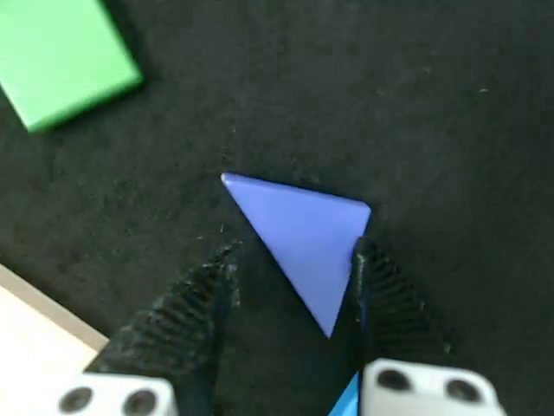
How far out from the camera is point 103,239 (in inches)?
5.09

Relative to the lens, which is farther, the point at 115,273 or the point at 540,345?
the point at 540,345

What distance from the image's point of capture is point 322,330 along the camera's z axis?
143 millimetres

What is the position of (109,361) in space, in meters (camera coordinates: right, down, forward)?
(-0.034, 0.033, 0.082)

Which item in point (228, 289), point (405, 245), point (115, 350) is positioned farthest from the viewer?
point (405, 245)

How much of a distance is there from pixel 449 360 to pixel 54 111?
4.72 inches

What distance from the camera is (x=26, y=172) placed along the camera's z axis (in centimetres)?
12.3

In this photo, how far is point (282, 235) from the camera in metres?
0.129

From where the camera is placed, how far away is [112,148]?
4.86 inches

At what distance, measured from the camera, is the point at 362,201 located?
13.4cm

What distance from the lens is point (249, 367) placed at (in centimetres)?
14.4

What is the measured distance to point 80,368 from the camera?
13.7 cm

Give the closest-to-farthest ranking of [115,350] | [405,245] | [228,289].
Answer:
[115,350], [228,289], [405,245]

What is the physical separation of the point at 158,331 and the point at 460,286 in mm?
108

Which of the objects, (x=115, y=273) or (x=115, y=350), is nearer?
(x=115, y=350)

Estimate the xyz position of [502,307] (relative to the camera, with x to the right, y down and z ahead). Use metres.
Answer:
(0.086, 0.039, 0.147)

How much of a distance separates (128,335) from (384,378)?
5.6 centimetres

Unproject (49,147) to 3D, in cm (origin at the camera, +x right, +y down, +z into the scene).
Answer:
(-6.8, -1.7, 12.2)

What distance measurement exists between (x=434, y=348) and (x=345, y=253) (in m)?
0.049

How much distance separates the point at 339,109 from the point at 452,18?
4.4 centimetres

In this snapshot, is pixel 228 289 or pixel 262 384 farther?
pixel 262 384

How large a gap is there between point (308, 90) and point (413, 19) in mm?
39

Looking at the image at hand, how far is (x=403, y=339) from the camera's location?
0.088 m
